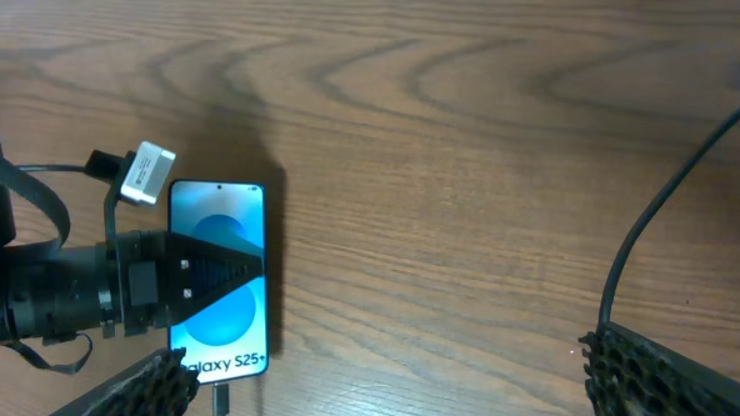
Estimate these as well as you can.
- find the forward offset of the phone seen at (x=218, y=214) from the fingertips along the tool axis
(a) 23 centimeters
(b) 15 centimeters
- a
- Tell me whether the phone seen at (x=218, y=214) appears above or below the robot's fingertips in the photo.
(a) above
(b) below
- a
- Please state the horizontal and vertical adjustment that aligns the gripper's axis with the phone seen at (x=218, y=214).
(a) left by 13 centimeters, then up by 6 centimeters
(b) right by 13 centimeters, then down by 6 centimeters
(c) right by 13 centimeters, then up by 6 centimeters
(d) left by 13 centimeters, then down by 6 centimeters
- d
